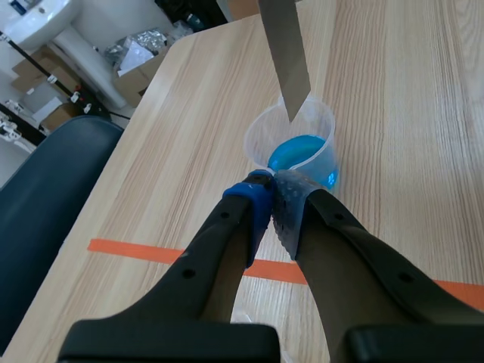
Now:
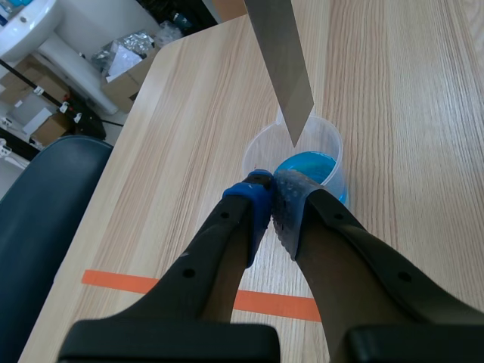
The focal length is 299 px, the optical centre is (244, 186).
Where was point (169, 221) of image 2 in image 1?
[173, 196]
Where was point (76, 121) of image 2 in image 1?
[86, 111]
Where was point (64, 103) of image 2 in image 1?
[75, 93]
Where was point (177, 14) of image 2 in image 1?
[191, 15]
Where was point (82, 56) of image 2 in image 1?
[96, 49]
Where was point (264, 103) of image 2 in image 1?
[268, 94]
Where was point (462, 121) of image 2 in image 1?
[446, 115]
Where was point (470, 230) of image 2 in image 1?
[444, 208]
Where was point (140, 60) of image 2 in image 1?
[151, 57]
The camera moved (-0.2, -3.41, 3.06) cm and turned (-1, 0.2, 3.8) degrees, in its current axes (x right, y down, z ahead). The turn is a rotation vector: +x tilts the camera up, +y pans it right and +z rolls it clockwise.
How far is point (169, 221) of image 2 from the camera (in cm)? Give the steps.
Match in image 1: (173, 196)
Lens distortion: small
With the camera's turn undone = (173, 196) rotated by (1, -0.2, -3.8) degrees = (173, 196)
Parallax in y = 196 - 221 = -25 px
Pixels from centre = 196 - 186 = 10 px
Depth = (focal length · move down - pixels from centre · move ahead) / parallax = (299 · (-3.41) - 10 · 3.06) / (-25) = (-1019.59 - 30.6) / (-25) = -1050.19 / (-25) = 42.0 cm
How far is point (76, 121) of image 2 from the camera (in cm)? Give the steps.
Match in image 1: (86, 111)
Lens distortion: small
With the camera's turn undone = (86, 111) rotated by (1, -0.2, -3.8) degrees = (79, 116)
Parallax in y = 116 - 121 = -5 px, too small to triangulate
Depth by eye ≈ 186.3 cm
